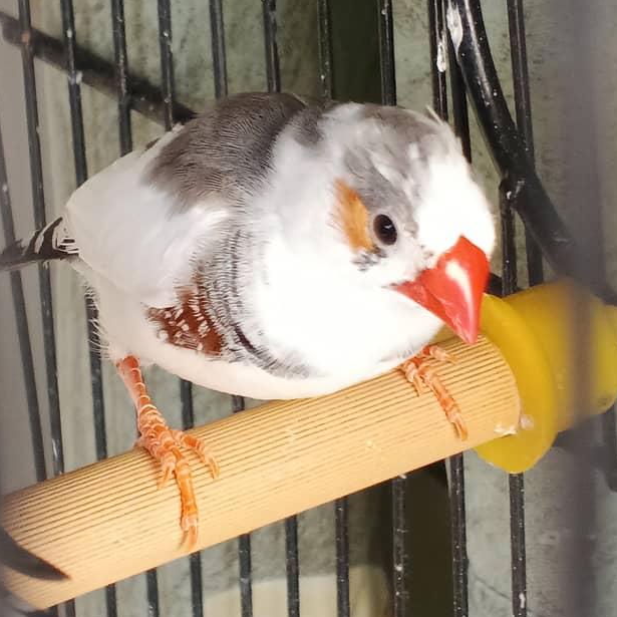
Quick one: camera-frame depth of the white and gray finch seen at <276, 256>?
roughly 24.7 cm
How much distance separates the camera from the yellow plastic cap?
roughly 25.7 cm
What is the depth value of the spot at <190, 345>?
roughly 25.1 cm
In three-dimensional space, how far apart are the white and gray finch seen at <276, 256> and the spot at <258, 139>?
roughly 2.6 cm
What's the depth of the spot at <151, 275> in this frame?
roughly 25.2 cm
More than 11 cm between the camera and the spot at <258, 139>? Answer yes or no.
yes
